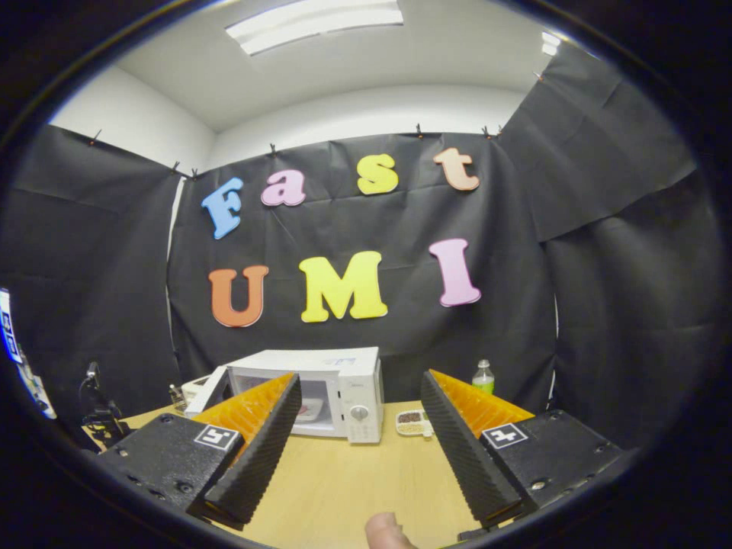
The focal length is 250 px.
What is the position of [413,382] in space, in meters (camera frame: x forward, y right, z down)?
(0.834, 0.187, 0.465)

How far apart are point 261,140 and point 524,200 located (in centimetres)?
176.8

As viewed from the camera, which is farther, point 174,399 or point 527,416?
point 174,399

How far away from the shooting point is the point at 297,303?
3.043 ft

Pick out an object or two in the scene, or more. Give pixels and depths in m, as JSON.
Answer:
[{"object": "green bottle", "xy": [483, 377], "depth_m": 0.527}, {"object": "white microwave", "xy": [350, 381], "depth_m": 0.473}, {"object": "pale plate", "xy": [308, 412], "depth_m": 0.601}]

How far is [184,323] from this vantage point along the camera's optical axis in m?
0.898

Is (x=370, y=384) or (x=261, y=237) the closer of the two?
(x=370, y=384)

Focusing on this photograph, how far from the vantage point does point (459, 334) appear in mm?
860

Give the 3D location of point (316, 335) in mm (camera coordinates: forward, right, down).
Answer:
(899, -191, 269)

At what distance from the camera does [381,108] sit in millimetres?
1361

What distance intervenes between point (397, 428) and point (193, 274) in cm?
111.3

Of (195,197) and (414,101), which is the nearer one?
(195,197)

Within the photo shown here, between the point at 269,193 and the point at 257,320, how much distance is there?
0.663m

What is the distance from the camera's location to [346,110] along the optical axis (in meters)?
1.411

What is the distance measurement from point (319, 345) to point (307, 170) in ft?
2.921

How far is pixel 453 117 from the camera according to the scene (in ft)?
3.750

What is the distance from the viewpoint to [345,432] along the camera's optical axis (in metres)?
0.507

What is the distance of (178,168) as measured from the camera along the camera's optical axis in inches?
38.31
